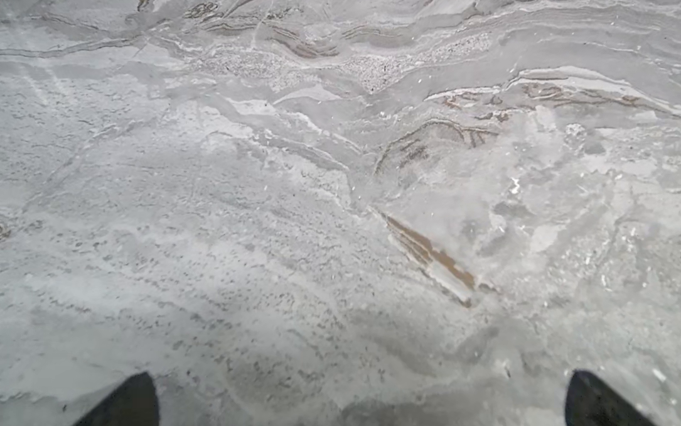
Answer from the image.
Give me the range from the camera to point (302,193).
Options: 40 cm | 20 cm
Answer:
20 cm
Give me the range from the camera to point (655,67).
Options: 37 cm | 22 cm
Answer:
22 cm
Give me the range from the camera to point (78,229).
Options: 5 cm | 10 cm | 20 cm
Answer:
20 cm
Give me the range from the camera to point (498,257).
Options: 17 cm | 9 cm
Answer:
17 cm
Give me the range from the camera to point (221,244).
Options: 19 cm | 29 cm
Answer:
19 cm
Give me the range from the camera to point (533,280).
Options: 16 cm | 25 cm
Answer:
16 cm
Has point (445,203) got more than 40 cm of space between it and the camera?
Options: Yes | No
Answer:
No
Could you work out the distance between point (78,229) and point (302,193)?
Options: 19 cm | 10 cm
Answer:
10 cm
